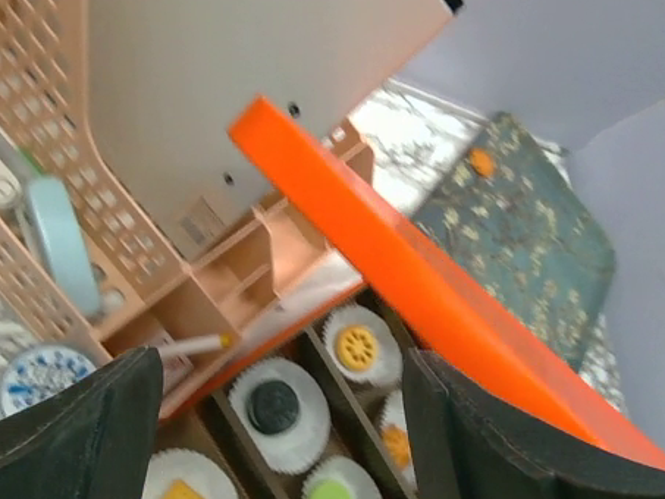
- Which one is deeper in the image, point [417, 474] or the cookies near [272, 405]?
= cookies near [272, 405]
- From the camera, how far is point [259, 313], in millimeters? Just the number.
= 480
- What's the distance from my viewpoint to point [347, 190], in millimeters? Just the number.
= 174
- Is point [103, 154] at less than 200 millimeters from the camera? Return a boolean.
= false
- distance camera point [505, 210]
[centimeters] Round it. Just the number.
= 81
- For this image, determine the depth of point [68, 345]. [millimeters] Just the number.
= 350
